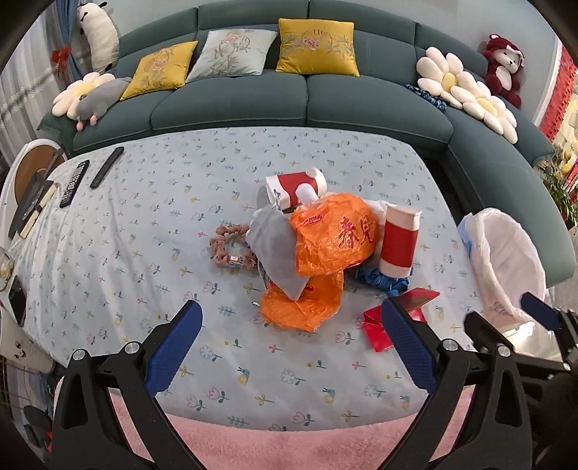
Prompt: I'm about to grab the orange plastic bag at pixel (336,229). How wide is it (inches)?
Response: 3.2

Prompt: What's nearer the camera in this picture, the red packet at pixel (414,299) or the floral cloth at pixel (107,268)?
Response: red packet

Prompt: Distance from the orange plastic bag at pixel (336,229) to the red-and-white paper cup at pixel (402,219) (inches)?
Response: 3.0

